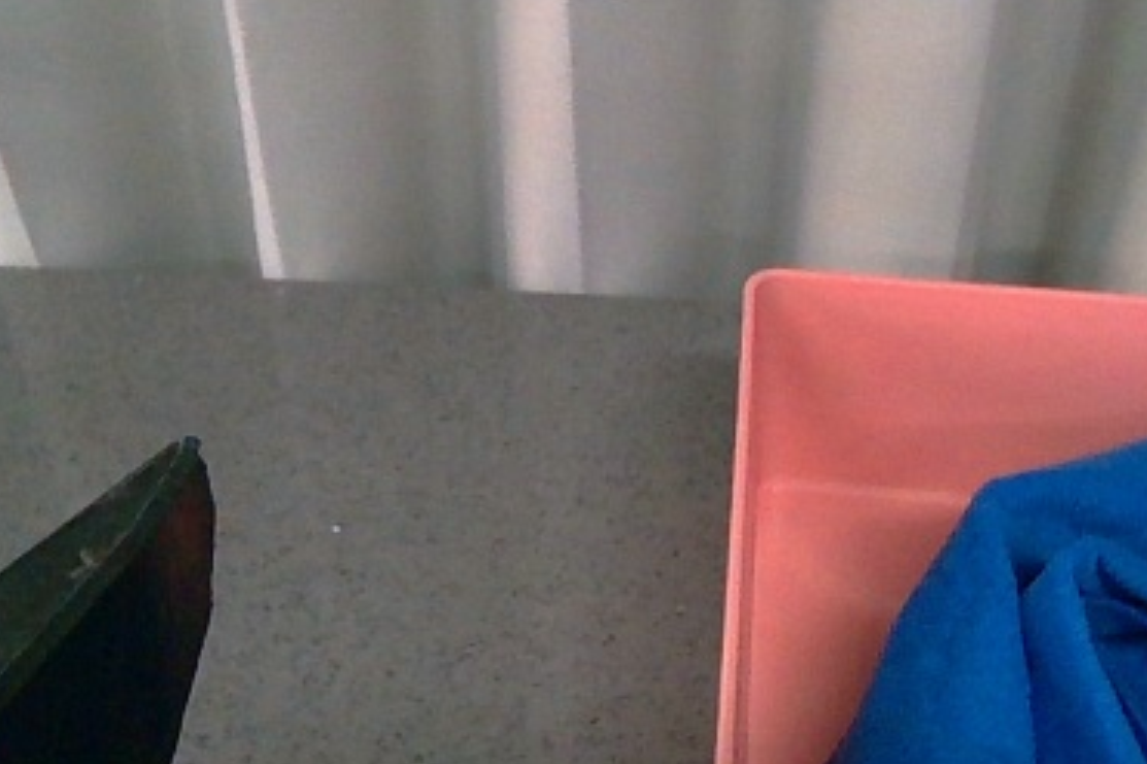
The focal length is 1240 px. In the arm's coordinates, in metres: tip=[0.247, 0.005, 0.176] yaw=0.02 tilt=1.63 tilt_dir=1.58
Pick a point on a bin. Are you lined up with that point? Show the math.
Bin: pixel (789, 471)
Where the gripper would land if lowered vertically: below the picture
Gap right in the picture ≈ 0.066 m
Gap up in the picture ≈ 0.339 m
Picture right, in the arm's axes = (cos(yaw), sin(yaw)) = (cos(0.02), sin(0.02)) = (1.000, 0.020)
Picture up, in the arm's axes = (-sin(yaw), cos(yaw)) = (-0.020, 1.000)
Move = gap right × picture right + gap up × picture up = 0.066 × (1.000, 0.020) + 0.339 × (-0.020, 1.000) = (0.059, 0.340) m
New position = tip + move = (0.247, 0.005) + (0.059, 0.340) = (0.306, 0.345) m
Length of the move = √(0.059² + 0.340²) = 0.345 m
Lined up (within 0.02 m)? 0.345 ≥ 0.02, so no
